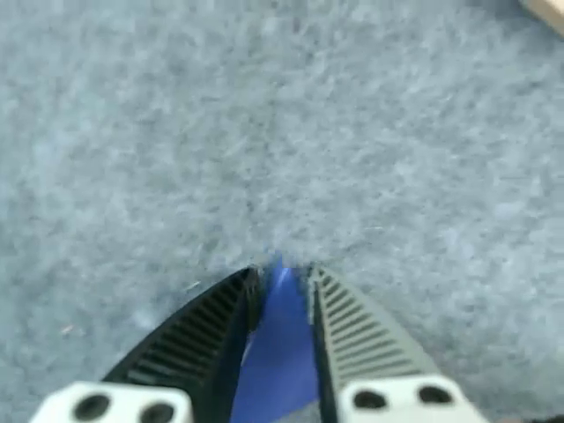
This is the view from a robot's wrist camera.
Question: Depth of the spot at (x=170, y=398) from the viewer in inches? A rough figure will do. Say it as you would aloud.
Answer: Three inches

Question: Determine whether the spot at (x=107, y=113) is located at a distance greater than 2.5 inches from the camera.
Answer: Yes

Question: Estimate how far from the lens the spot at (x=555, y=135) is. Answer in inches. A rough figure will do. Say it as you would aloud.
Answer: Four inches

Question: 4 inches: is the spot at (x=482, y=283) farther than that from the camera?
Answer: Yes

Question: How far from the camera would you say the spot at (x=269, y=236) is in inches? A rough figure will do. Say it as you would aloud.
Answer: Five inches

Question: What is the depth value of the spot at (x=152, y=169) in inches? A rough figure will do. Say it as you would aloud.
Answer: Five inches

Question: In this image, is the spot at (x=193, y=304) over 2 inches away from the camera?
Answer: Yes

